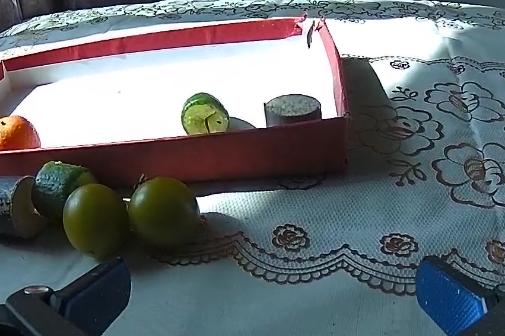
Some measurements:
Measured from the camera, is the green round fruit located at <164, 208> closer or farther than the shallow red box located at <256, 50>?
=> closer
To reach the green round fruit located at <164, 208>, which way would the shallow red box located at <256, 50> need to slide across the image, right or left?
=> left
Is the green round fruit located at <164, 208> less wide than 3 inches? Yes or no?
=> yes
If the robot picked up the green round fruit located at <164, 208> and carried it over to the shallow red box located at <256, 50>, would it move up or down in the image?
=> up
